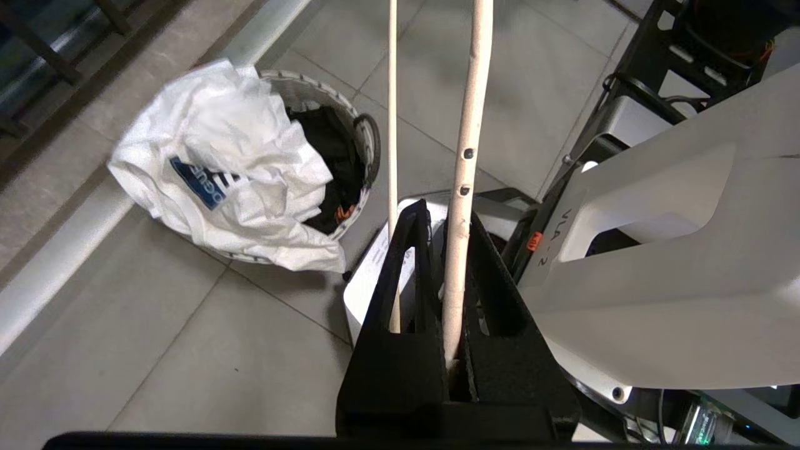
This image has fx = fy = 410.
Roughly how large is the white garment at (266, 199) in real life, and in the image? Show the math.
Real span ≈ 44.2 cm
Edges: (154, 99), (344, 269)
Apparent span = sqrt((344 - 154)^2 + (269 - 99)^2) = 255 px
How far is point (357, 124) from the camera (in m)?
0.794
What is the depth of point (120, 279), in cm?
99.3
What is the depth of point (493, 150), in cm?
125.4
